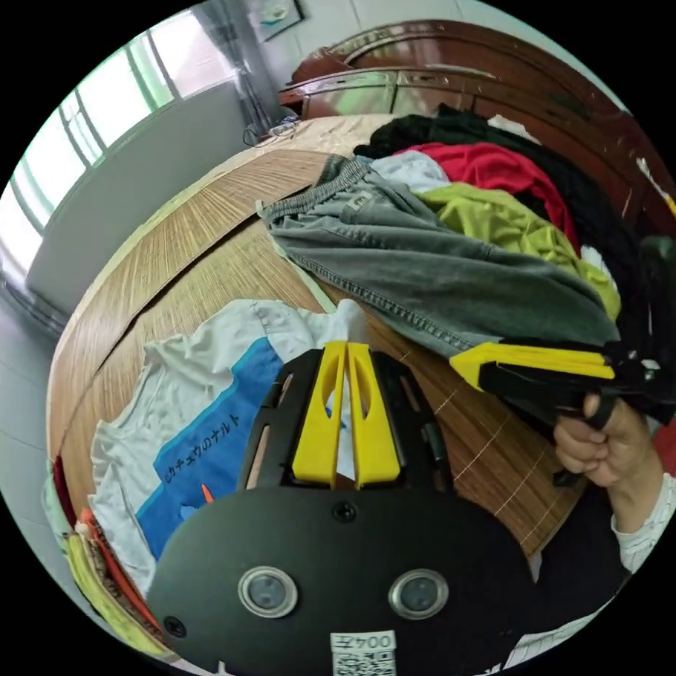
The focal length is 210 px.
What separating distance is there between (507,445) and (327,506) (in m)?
0.345

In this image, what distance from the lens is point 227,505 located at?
0.141 feet

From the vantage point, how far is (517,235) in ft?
0.841

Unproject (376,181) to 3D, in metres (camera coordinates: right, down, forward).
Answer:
(0.073, -0.309, 0.348)

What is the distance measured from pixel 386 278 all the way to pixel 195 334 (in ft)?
1.324

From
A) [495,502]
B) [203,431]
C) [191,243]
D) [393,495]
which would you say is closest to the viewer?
[393,495]

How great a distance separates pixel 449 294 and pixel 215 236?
705 millimetres

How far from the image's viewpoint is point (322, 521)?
0.137 ft

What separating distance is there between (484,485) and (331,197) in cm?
62.0

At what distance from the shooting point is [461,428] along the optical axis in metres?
0.263

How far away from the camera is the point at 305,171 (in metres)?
0.714

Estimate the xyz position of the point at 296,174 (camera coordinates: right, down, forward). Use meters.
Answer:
(-0.177, -0.682, 0.719)

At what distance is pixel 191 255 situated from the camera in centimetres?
57.2

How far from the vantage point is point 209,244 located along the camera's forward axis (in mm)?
574

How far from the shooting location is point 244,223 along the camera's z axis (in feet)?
1.966

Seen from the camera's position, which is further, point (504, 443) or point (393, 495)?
point (504, 443)

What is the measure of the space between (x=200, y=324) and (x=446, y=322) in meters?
0.508

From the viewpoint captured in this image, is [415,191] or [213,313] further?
[213,313]

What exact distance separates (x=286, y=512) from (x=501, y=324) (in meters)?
0.311

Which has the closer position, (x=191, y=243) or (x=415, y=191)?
(x=415, y=191)

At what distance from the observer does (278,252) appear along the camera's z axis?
48.8 cm

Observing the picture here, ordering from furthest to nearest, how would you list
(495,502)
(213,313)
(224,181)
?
(224,181)
(213,313)
(495,502)

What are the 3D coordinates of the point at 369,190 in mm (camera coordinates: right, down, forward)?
(52, -250, 307)
